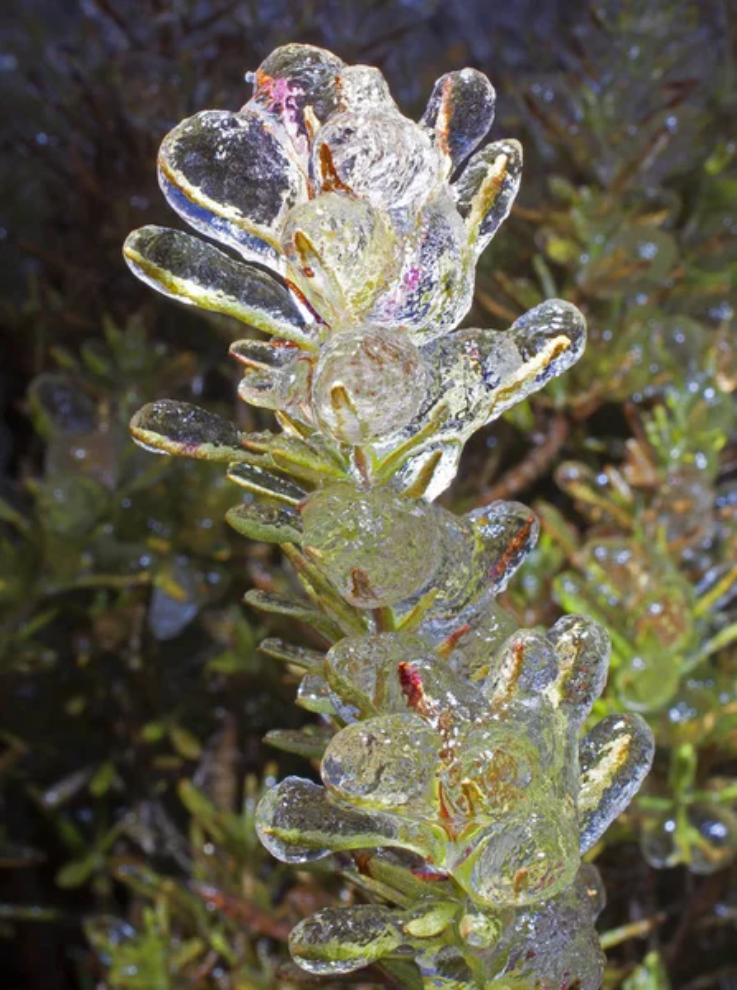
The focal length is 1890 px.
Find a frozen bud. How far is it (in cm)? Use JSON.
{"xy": [370, 543], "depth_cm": 18.4}
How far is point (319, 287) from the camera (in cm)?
18.6
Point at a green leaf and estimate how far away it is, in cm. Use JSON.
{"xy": [215, 281], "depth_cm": 18.9}
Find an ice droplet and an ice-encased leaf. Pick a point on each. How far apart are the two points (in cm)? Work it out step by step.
Ice droplet: at (231, 180), depth ≈ 18.6 cm
Ice-encased leaf: at (482, 385), depth ≈ 19.0 cm
Offset across the image ≈ 3.2 cm
Depth offset = 19.0 − 18.6 = 0.4 cm
Straight-line distance = √(offset across the image² + depth offset²) = √(3.2² + 0.4²) = 3.2 cm
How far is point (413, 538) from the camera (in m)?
0.186
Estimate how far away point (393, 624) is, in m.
0.195
